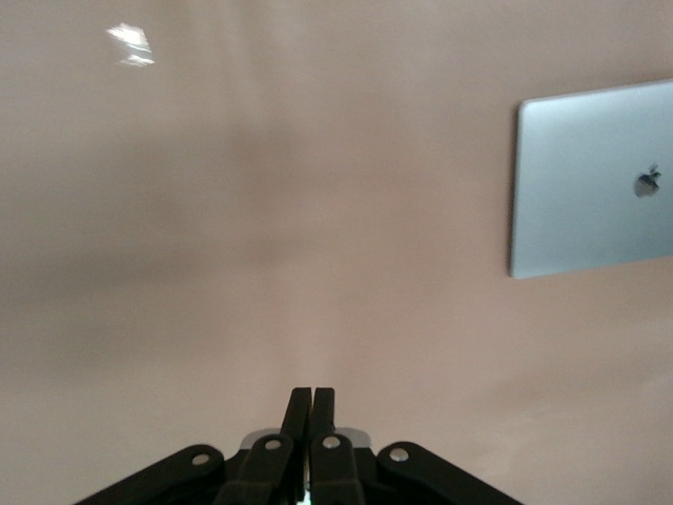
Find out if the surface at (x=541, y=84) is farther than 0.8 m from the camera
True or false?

false

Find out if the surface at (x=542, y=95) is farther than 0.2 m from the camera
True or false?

true

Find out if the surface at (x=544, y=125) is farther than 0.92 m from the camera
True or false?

false

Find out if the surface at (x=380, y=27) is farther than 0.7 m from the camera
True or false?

false

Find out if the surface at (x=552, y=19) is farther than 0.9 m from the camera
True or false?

false

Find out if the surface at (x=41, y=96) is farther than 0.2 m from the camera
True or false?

true

